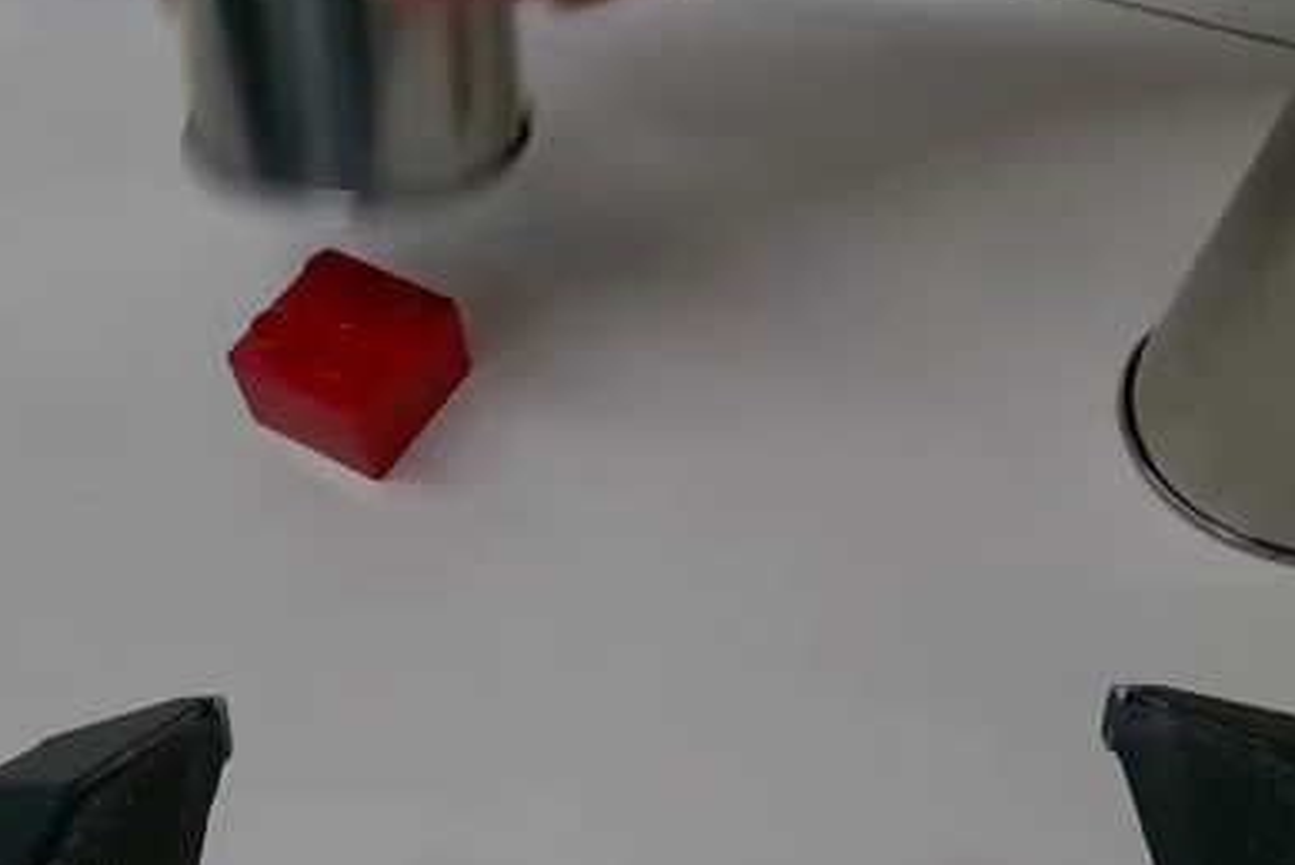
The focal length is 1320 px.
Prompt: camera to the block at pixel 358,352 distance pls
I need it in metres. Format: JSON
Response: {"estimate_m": 0.240}

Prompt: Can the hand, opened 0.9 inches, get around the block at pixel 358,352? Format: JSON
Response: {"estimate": false}

